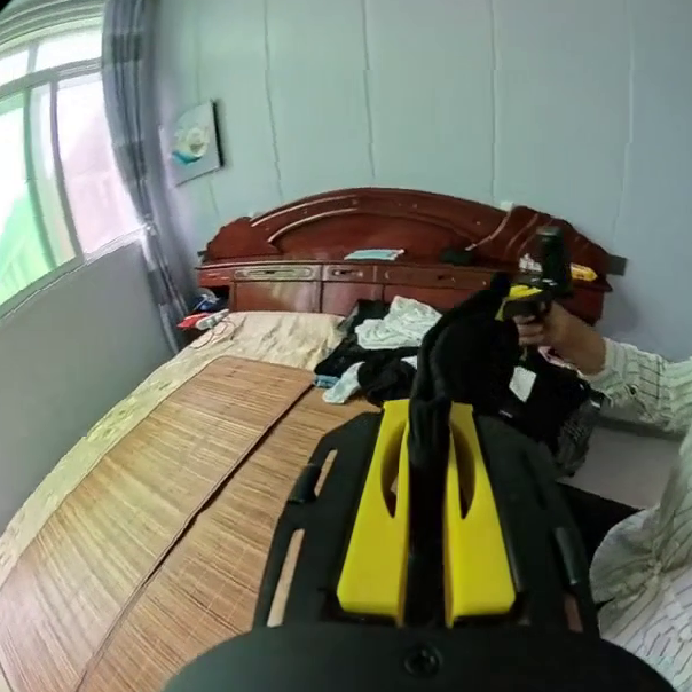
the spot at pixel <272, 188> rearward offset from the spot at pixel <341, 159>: 0.46 m
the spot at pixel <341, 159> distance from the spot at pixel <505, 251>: 1.58 m
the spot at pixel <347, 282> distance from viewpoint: 2.66 m
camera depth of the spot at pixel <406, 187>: 2.50 m
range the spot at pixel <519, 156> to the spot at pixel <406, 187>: 0.91 m
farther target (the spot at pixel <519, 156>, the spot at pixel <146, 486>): the spot at pixel <519, 156>
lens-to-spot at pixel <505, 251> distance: 2.15 m
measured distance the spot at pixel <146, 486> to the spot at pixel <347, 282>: 2.01 m
